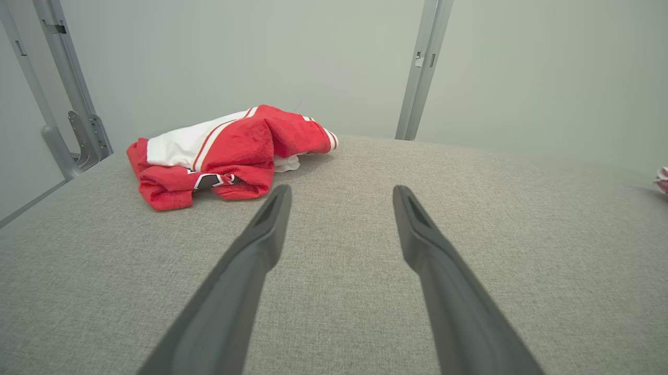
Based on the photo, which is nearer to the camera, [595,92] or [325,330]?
[325,330]

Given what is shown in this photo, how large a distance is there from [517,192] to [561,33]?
0.482 metres

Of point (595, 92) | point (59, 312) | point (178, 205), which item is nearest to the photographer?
point (59, 312)

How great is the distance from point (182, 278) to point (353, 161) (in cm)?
24.7

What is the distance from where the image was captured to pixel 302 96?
0.669 metres

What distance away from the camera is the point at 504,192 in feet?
1.108

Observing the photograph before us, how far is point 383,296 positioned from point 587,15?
764mm

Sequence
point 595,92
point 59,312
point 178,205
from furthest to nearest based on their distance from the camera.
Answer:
point 595,92 > point 178,205 > point 59,312

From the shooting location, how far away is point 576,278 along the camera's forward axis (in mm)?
227

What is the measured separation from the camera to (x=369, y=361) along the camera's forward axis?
16.3 cm

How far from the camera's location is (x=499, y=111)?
2.086 feet

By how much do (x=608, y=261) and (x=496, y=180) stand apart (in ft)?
0.497

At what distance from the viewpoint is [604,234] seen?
0.921ft

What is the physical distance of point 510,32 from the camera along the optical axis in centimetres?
54.7

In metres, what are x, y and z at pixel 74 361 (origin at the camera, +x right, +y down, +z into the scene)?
(-0.162, 0.114, 0.145)

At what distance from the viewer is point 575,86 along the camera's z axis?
59.5 cm

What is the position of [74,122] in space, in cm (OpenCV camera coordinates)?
(-73.6, -16.3, 68.5)

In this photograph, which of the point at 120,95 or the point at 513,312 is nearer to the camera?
the point at 513,312

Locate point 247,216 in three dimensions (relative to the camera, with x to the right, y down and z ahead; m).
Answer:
(-0.087, 0.037, 0.255)

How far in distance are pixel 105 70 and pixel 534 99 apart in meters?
1.103

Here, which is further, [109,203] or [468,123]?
[468,123]

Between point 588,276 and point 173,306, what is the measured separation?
0.360 metres

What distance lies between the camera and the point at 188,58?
0.630 metres
